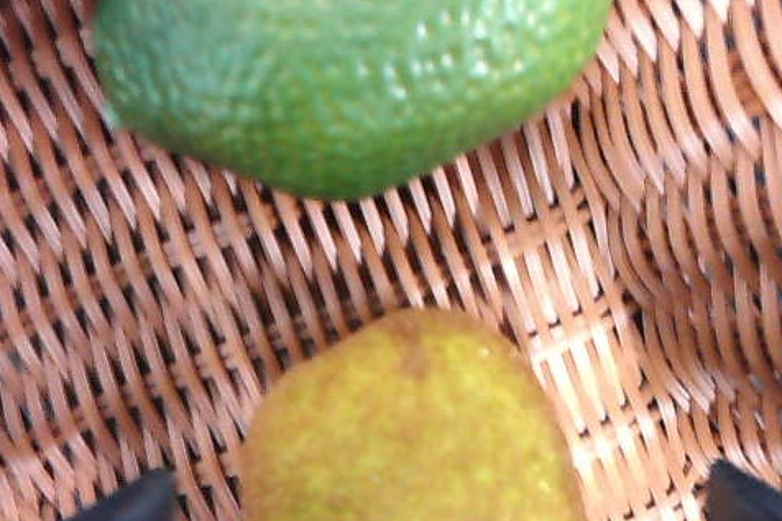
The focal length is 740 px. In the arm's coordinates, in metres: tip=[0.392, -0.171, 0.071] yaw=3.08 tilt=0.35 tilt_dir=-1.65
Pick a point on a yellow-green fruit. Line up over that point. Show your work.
Yellow-green fruit: at (423, 510)
Where the gripper would land: (449, 484)
Error right in the picture ≈ -0.005 m
Error up in the picture ≈ -0.001 m
Picture right, in the arm's axes = (cos(yaw), sin(yaw)) = (cos(3.08), sin(3.08)) = (-0.998, 0.062)
Picture up, in the arm's axes = (-sin(yaw), cos(yaw)) = (-0.062, -0.998)
Move = error right × picture right + error up × picture up = -0.005 × (-0.998, 0.062) + (-0.001) × (-0.062, -0.998) = (0.005, 0.001) m
Goal = tip + move = (0.392, -0.171) + (0.005, 0.001) = (0.397, -0.170) m
Distance to move = √(0.005² + 0.001²) = 0.005 m
Lined up to begin with (within 0.02 m)? 0.005 < 0.02, so yes
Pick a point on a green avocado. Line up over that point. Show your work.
Green avocado: at (357, 33)
Where the gripper would land: (449, 484)
Error right in the picture ≈ -0.013 m
Error up in the picture ≈ 0.066 m
Picture right, in the arm's axes = (cos(yaw), sin(yaw)) = (cos(3.08), sin(3.08)) = (-0.998, 0.062)
Picture up, in the arm's axes = (-sin(yaw), cos(yaw)) = (-0.062, -0.998)
Move = error right × picture right + error up × picture up = -0.013 × (-0.998, 0.062) + 0.066 × (-0.062, -0.998) = (0.009, -0.067) m
Goal = tip + move = (0.392, -0.171) + (0.009, -0.067) = (0.401, -0.238) m
Distance to move = √(0.009² + (-0.067)²) = 0.068 m
Lined up to begin with (within 0.02 m)? 0.068 ≥ 0.02, so no
